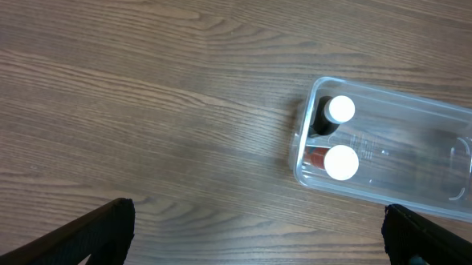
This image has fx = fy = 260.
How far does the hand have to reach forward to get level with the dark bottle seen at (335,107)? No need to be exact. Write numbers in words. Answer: nineteen centimetres
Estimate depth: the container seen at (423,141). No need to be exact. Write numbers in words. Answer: forty-one centimetres
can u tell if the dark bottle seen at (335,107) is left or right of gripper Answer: right
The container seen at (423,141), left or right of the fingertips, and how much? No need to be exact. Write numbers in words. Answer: right by twenty-six centimetres
